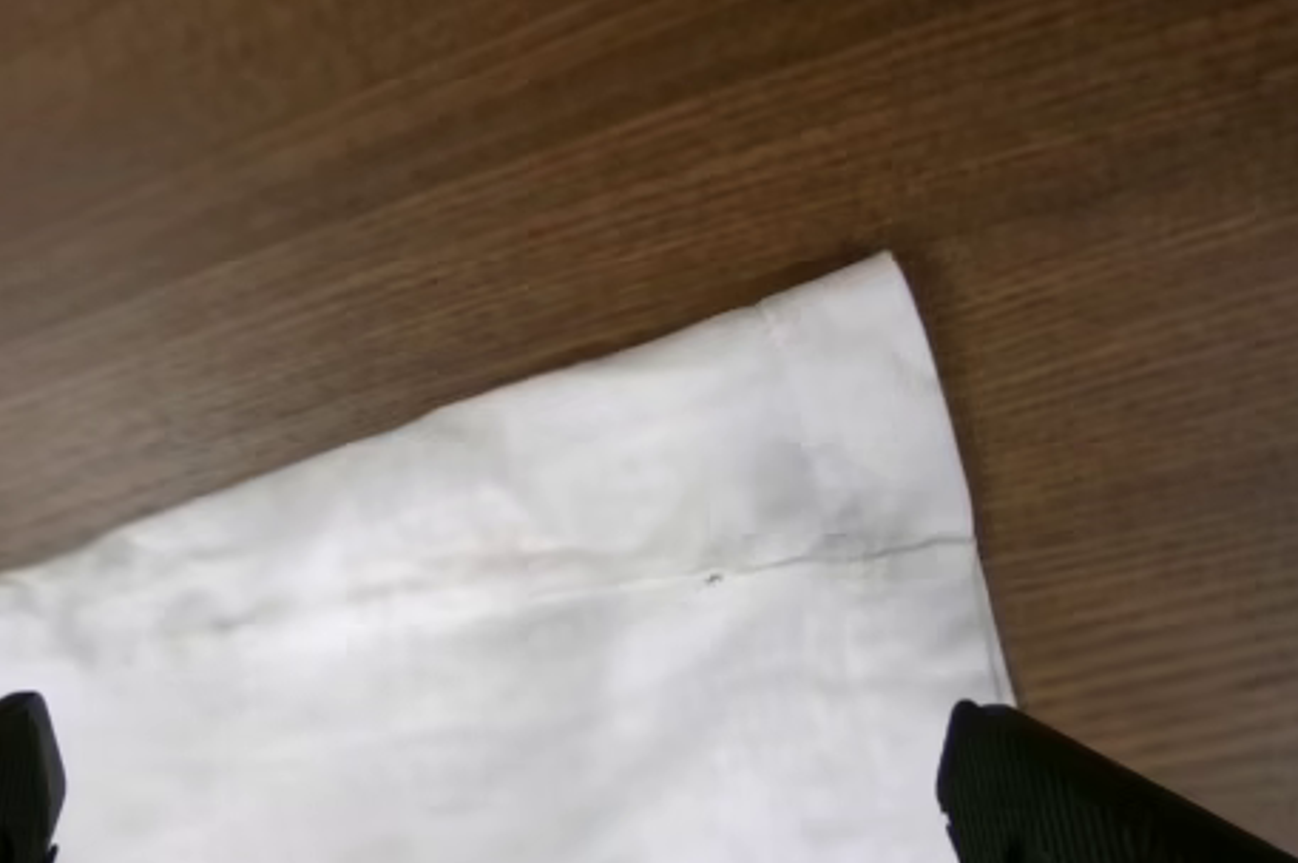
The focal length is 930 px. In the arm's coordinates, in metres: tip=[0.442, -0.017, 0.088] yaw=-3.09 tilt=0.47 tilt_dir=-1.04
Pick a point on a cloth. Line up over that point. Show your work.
Cloth: pixel (538, 665)
Spot straight below the gripper: (630, 571)
Offset right in the picture ~ -0.019 m
Offset up in the picture ~ -0.021 m
Picture right, in the arm's axes = (cos(yaw), sin(yaw)) = (cos(-3.09), sin(-3.09)) = (-0.999, -0.052)
Picture up, in the arm's axes = (-sin(yaw), cos(yaw)) = (0.052, -0.999)
Move = offset right * picture right + offset up * picture up = -0.019 * (-0.999, -0.052) + (-0.021) * (0.052, -0.999) = (0.018, 0.022) m
Goal = tip + move = (0.442, -0.017) + (0.018, 0.022) = (0.460, 0.005) m
Distance to move = sqrt(0.018**2 + 0.022**2) = 0.028 m
Lined up before the move (within 0.02 m)? 0.028 >= 0.02, so no
